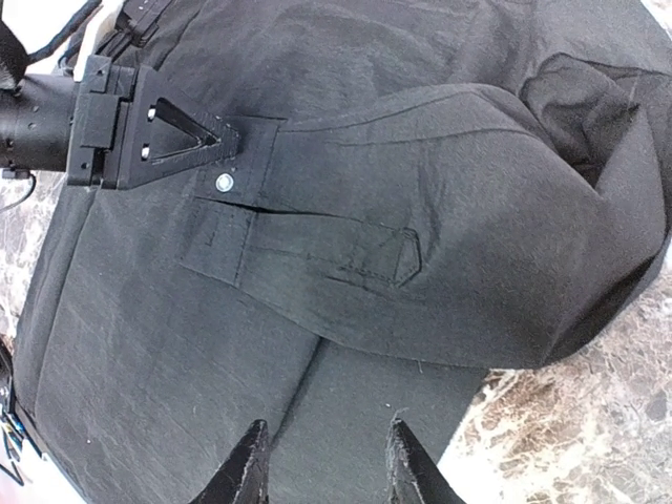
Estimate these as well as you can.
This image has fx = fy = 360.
* **range the small white button near (224, 183) to the cuff near (314, 247):** 3.3 in
* **range the spot at pixel (103, 164) to the spot at pixel (330, 192):** 5.0 in
* **range the spot at pixel (315, 34) to the spot at pixel (424, 320):** 8.5 in
* **range the spot at pixel (113, 445) to the spot at pixel (137, 486):** 1.6 in
